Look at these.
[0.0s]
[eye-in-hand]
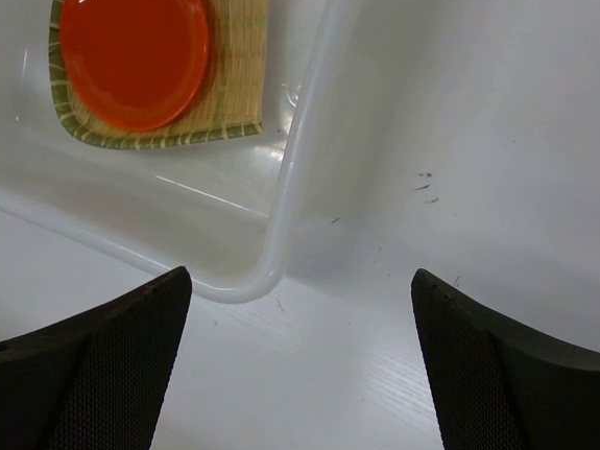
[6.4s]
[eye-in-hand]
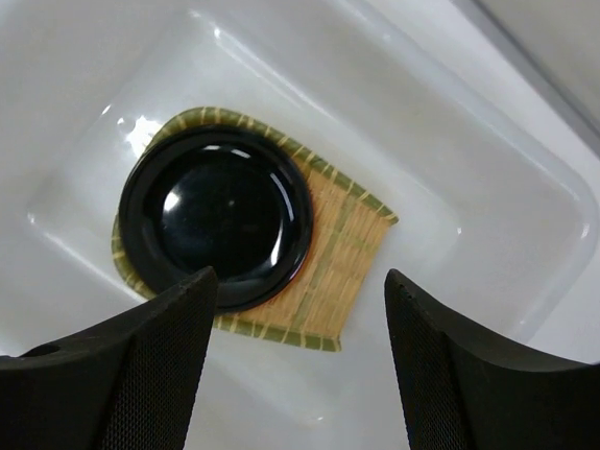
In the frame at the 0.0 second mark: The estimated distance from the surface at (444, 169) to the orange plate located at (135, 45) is 28.9 cm.
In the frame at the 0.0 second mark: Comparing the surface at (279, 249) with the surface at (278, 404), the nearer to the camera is the surface at (279, 249).
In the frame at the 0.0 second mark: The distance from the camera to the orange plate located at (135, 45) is 36.4 cm.
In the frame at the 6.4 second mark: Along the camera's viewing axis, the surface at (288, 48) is 33.5 cm out.
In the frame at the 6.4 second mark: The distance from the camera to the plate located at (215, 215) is 33.4 cm.
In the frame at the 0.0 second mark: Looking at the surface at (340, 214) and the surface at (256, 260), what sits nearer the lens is the surface at (256, 260).
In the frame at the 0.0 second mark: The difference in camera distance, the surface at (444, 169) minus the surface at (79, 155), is -9.0 cm.
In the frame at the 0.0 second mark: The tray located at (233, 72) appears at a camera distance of 34.8 cm.
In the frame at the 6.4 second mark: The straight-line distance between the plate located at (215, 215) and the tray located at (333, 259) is 10.5 cm.
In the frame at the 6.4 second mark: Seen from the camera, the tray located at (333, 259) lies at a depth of 35.0 cm.
